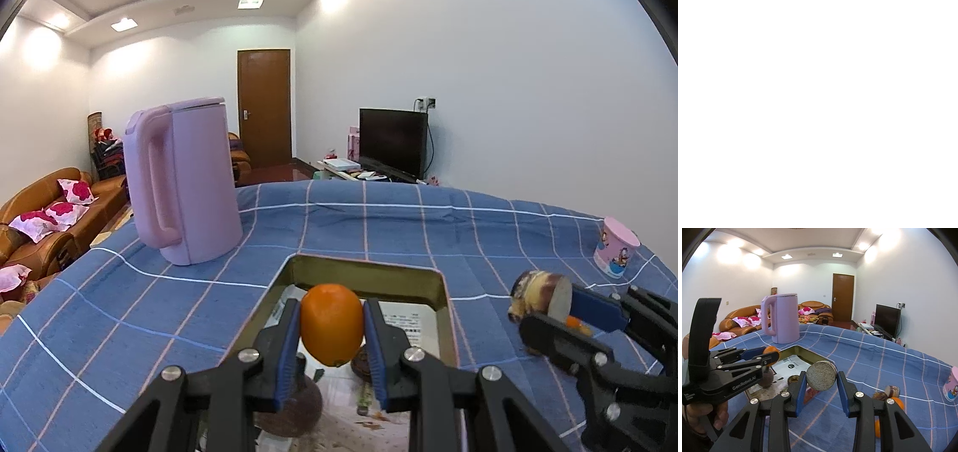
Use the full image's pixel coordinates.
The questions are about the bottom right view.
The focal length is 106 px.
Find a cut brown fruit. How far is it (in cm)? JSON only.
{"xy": [821, 378], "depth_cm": 10.9}
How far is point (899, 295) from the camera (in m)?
1.217
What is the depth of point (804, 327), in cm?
53.4
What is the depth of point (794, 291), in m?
3.842
